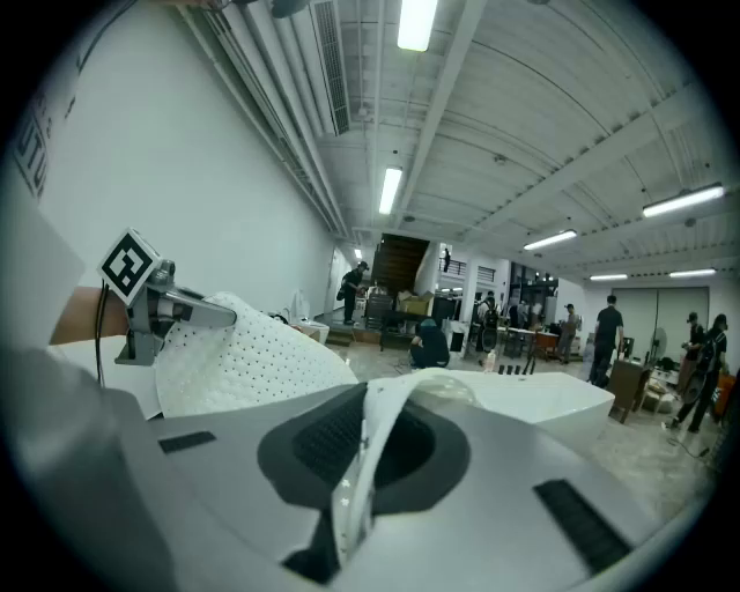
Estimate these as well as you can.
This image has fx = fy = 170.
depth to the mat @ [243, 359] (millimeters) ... 224
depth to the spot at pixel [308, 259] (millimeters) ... 3283
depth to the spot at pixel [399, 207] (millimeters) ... 2875
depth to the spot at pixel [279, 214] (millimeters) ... 2059
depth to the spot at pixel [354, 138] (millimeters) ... 1634
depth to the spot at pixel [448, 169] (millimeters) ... 1913
